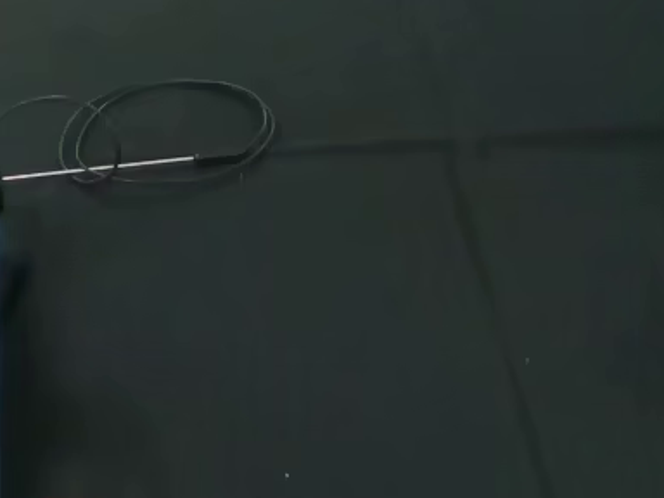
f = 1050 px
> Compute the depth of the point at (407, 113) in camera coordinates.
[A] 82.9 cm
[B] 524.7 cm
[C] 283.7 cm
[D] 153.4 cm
[A] 82.9 cm
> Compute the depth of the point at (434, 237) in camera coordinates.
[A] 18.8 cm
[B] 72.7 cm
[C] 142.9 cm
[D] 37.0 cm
[B] 72.7 cm
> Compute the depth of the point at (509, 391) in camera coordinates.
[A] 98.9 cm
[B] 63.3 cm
[B] 63.3 cm
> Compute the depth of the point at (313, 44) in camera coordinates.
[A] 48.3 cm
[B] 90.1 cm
[B] 90.1 cm
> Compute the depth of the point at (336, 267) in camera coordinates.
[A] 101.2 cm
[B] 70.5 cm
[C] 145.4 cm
[B] 70.5 cm
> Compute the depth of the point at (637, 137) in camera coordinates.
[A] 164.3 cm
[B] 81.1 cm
[B] 81.1 cm
